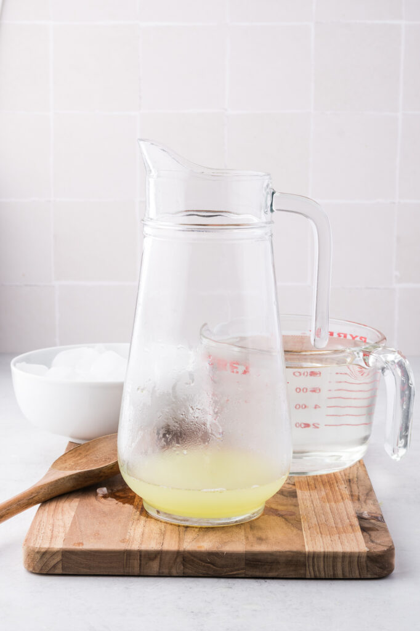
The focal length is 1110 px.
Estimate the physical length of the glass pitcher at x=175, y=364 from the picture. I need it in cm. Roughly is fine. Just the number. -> 27
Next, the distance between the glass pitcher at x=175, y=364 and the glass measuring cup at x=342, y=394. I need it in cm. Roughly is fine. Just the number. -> 17
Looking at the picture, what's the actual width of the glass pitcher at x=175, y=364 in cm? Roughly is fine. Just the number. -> 14
